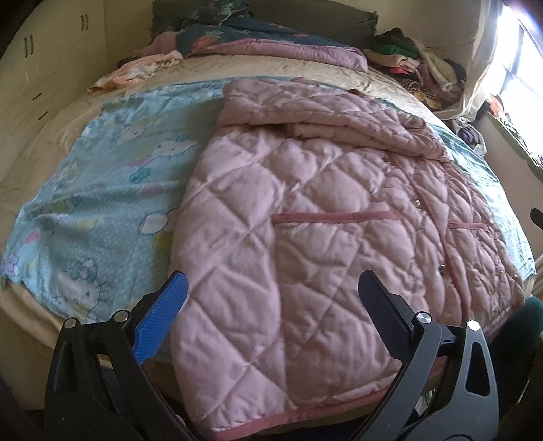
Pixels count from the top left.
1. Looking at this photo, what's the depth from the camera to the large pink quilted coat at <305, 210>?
Roughly 20cm
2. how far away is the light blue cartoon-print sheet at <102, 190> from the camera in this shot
Roughly 21cm
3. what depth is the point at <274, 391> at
Roughly 11cm
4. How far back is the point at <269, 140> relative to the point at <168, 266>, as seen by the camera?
Roughly 10cm
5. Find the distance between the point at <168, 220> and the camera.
Roughly 20cm
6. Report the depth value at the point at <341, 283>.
Roughly 15cm
